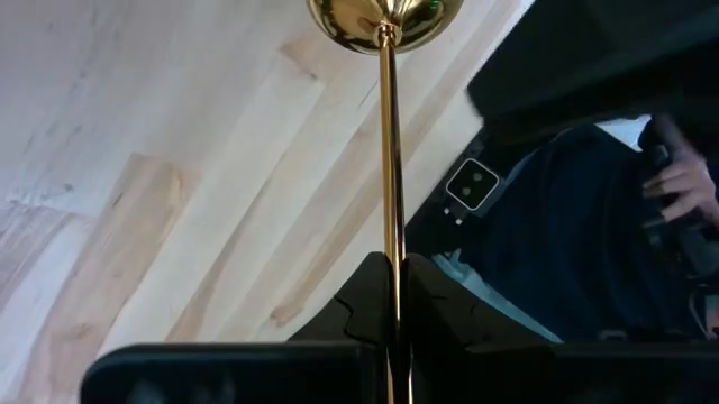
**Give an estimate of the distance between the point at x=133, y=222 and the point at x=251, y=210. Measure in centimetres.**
8.9 cm

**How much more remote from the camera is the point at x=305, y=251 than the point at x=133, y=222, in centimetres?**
12.8 cm

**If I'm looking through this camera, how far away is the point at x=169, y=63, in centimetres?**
22.1 cm

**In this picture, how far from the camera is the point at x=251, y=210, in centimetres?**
31.7 cm

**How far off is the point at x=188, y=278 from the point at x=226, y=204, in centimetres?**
7.7 cm

